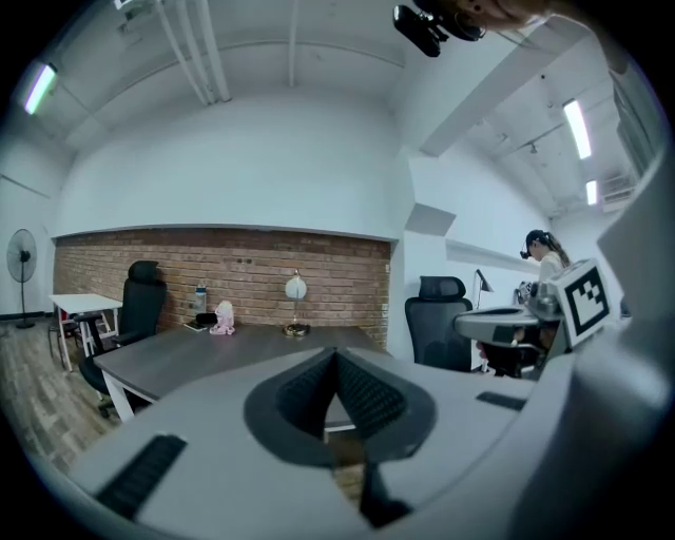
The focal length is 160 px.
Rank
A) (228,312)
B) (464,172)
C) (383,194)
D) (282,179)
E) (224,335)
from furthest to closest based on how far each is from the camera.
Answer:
(464,172) > (383,194) > (282,179) > (228,312) > (224,335)

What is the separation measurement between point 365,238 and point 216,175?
48.17 inches

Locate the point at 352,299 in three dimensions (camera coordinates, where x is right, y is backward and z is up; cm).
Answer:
(11.5, -116.2, -21.9)

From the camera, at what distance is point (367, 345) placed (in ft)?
2.61

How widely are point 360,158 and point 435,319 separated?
4.252 feet

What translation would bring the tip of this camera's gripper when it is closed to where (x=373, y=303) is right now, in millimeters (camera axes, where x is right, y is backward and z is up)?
(273, -1081, -206)

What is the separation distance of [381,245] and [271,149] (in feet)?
3.73

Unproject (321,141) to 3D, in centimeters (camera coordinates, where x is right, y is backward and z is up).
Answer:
(-12.8, -106.6, 101.8)

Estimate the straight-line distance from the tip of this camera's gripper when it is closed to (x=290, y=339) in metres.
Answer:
0.83

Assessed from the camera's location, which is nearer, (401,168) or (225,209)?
(225,209)

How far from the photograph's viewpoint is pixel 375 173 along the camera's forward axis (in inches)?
44.72

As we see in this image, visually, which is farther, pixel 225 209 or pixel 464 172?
pixel 464 172

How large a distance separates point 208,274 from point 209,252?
0.16 metres

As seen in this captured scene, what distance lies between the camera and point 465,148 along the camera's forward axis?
146.3 cm

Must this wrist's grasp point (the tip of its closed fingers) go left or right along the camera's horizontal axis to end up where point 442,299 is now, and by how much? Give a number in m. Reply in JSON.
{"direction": "right", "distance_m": 0.681}

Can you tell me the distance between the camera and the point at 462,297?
0.93 m

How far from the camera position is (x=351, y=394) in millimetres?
83

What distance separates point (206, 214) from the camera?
867 mm

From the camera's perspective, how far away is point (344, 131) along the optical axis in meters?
1.12

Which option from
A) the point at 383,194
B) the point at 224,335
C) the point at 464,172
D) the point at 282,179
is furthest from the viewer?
the point at 464,172

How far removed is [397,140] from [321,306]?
1.65m

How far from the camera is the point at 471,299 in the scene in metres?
1.40

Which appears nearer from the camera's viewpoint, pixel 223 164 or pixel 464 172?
pixel 223 164

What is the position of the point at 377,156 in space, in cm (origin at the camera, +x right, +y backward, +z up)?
(33.4, -115.5, 95.1)

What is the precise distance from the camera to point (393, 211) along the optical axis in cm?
113.7

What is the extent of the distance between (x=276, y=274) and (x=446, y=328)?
3.884ft

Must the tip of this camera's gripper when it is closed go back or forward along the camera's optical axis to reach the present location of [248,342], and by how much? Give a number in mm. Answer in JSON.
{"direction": "forward", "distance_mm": 589}
